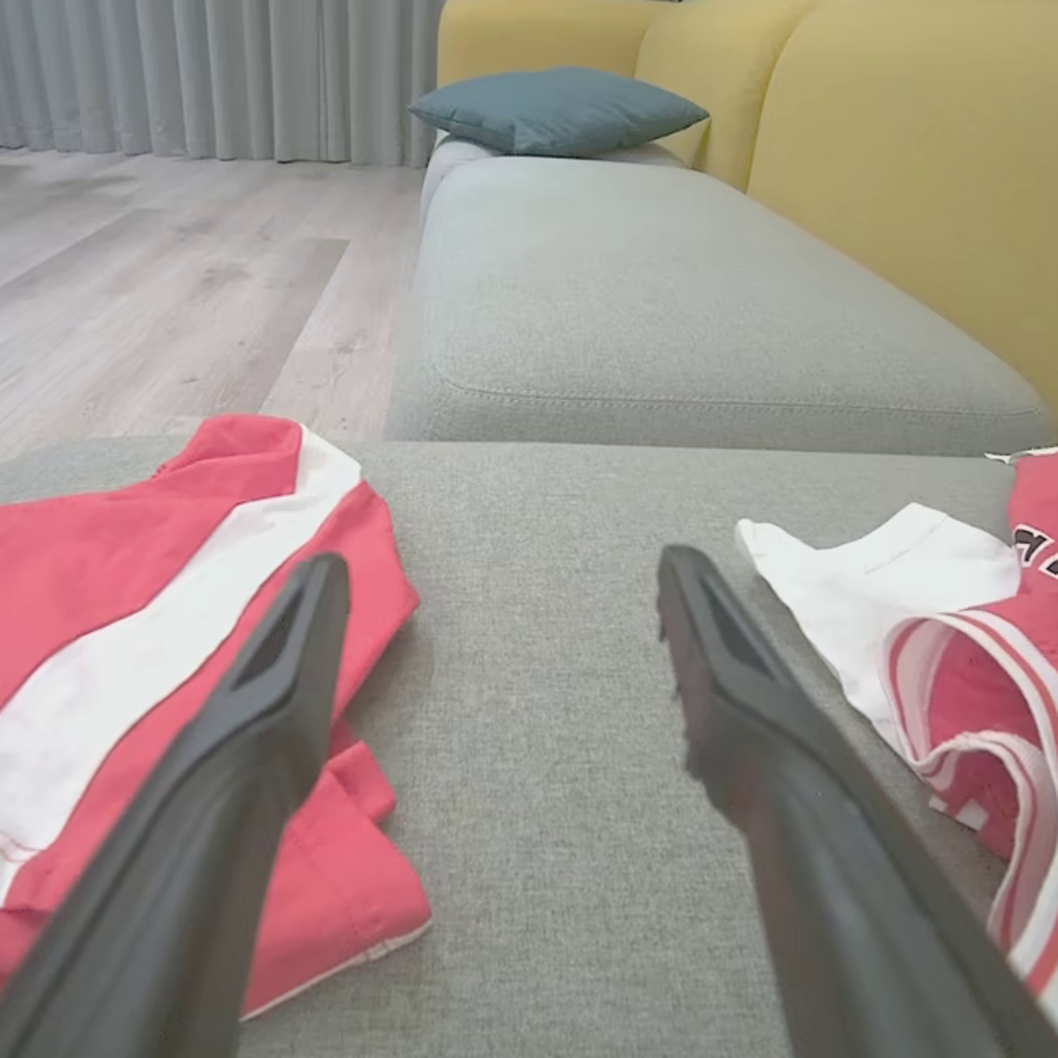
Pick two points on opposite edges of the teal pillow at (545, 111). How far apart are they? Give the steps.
Actual size ≈ 63.5 cm
Endpoints: (412, 111), (706, 111)
Size in the image = 706 - 412 = 294 px
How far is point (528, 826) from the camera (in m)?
0.228
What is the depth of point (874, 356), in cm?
66.9
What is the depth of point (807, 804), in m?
0.067
